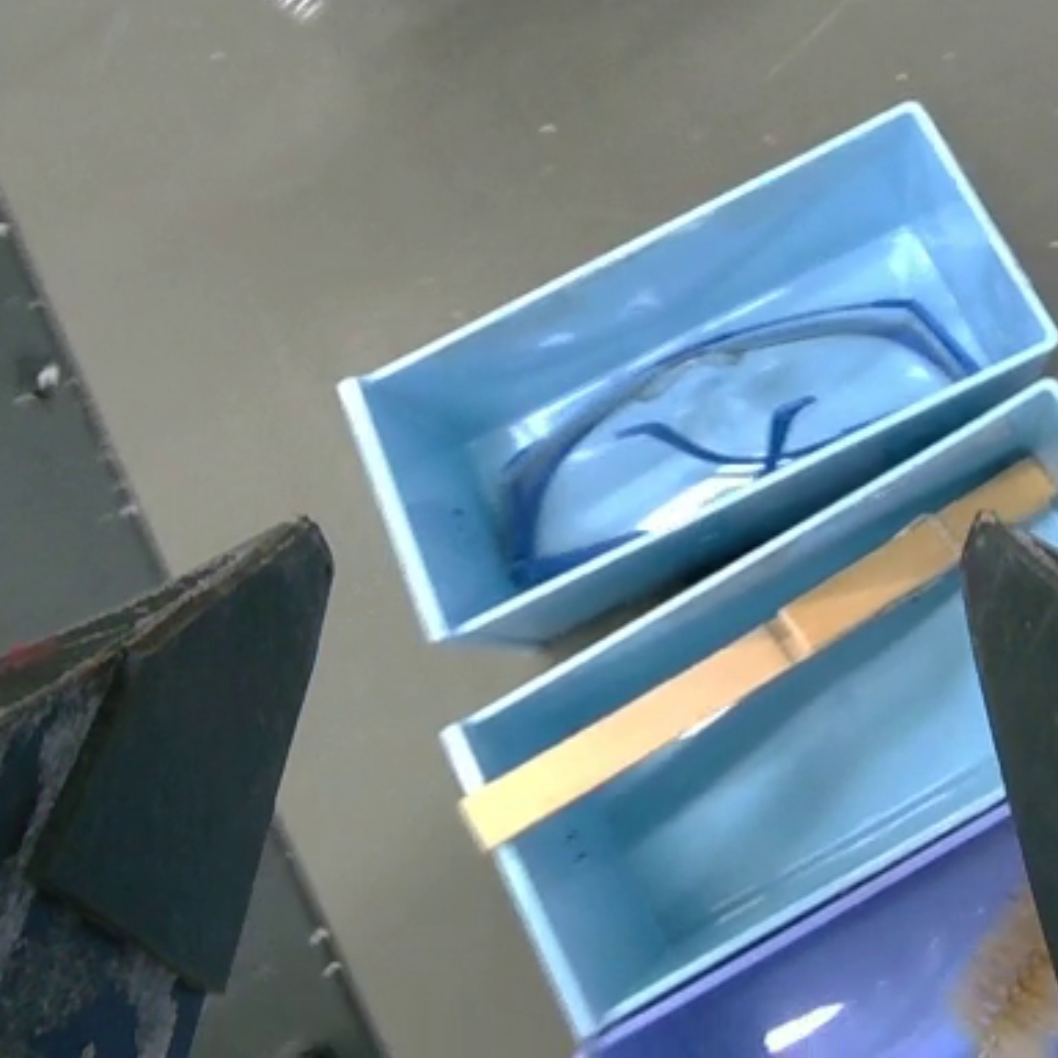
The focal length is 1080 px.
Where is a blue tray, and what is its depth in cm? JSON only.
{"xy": [875, 218], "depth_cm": 32.2}
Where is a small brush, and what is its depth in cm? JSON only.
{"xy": [1009, 990], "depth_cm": 24.1}
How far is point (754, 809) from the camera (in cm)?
30.4
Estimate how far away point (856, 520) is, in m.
0.265
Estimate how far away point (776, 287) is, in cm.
33.8
